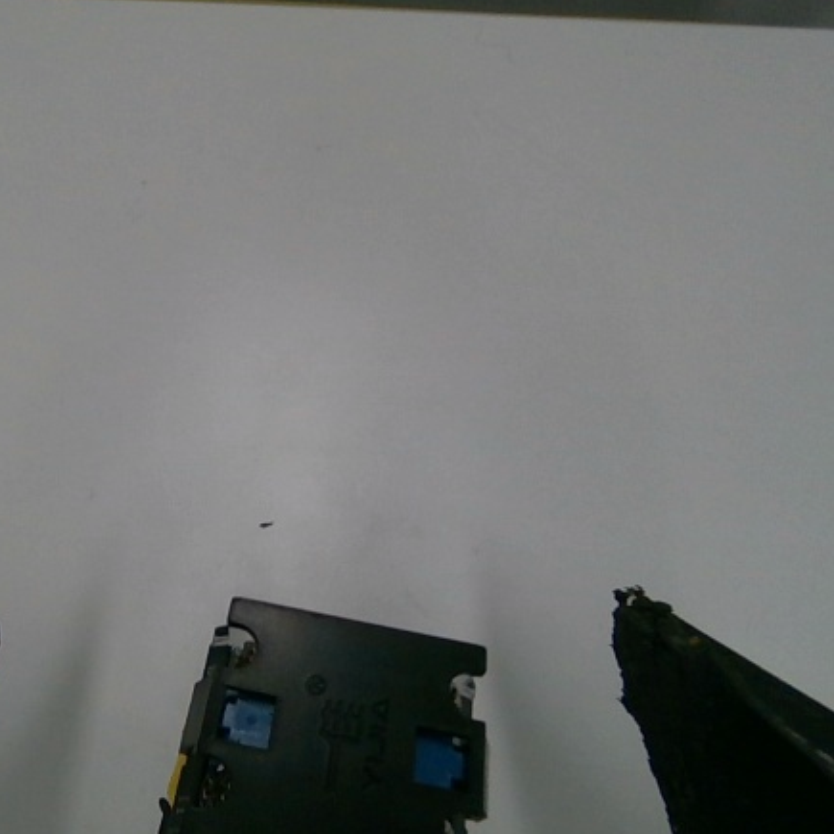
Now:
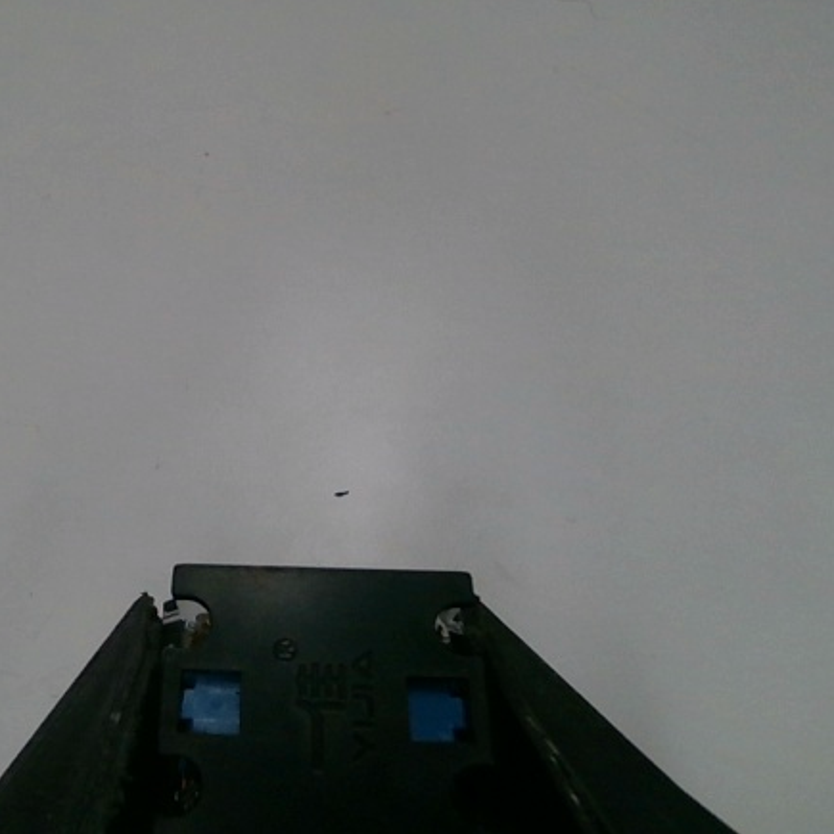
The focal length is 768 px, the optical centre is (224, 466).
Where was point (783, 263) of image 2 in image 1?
[672, 309]
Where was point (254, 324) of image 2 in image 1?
[186, 356]
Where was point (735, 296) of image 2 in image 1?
[629, 339]
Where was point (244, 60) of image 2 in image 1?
[183, 88]
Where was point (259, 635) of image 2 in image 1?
moved
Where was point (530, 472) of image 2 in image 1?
[440, 505]
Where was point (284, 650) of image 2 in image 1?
moved
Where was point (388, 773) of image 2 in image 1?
moved
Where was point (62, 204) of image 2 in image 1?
[0, 228]
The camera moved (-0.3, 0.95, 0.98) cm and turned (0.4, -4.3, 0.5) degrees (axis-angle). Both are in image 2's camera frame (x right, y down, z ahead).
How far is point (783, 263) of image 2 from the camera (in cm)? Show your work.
Match in image 1: (672, 309)
Lens distortion: small
Without the rotation = (672, 309) rotated by (-0.4, 4.3, -0.5) degrees = (751, 303)
Disparity in y = 303 - 263 = 40 px
Pixels from centre = 303 - 466 = -163 px
Depth = (focal length * move down - pixels from centre * move ahead) / disparity = (768 * 0.95 - (-163) * 0.98) / 40 = (729.6 - (-159.74)) / 40 = 889.34 / 40 = 22.2 cm
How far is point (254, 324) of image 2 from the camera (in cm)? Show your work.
Match in image 1: (186, 356)
Lens distortion: small
Without the rotation = (186, 356) rotated by (-0.4, 4.3, -0.5) degrees = (243, 362)
Disparity in y = 362 - 324 = 38 px
Pixels from centre = 362 - 466 = -104 px
Depth = (focal length * move down - pixels from centre * move ahead) / disparity = (768 * 0.95 - (-104) * 0.98) / 38 = (729.6 - (-101.92)) / 38 = 831.52 / 38 = 21.9 cm
